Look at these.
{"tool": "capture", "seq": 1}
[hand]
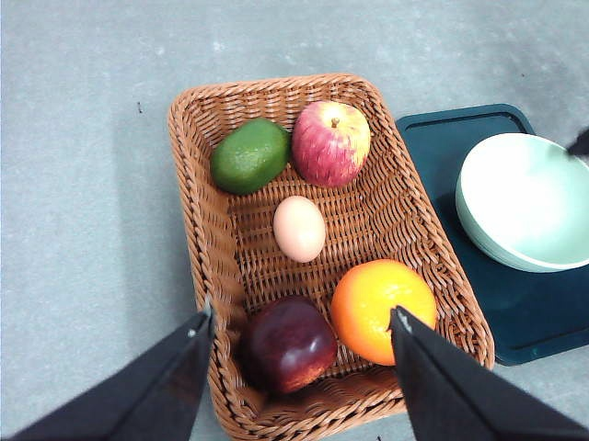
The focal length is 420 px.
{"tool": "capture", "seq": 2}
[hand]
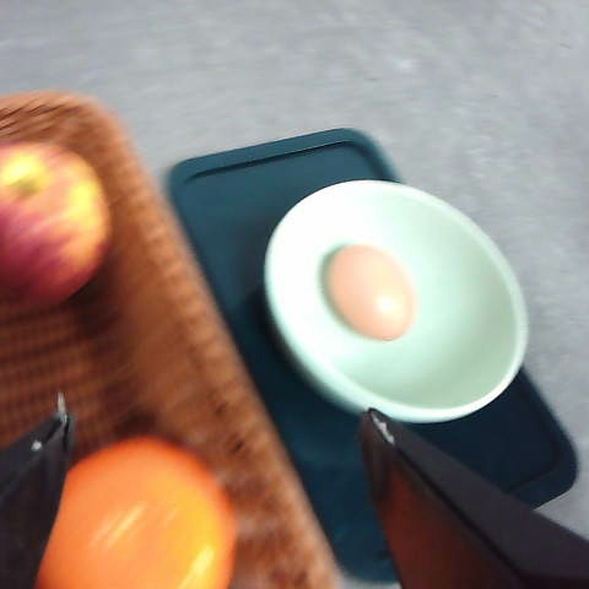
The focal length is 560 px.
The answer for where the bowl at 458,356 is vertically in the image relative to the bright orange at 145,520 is up.
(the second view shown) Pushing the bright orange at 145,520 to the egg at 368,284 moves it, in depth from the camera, farther
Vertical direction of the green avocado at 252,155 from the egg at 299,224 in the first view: up
